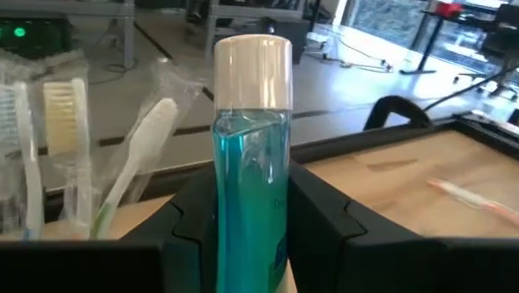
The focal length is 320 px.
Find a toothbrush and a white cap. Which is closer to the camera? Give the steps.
Toothbrush: pixel (150, 137), depth: about 15.1 cm
White cap: pixel (254, 57), depth: about 8.4 cm
Depths: 8.4 < 15.1
Closer: white cap
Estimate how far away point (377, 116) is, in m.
0.612
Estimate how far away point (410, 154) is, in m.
0.493
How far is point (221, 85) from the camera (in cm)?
8.6
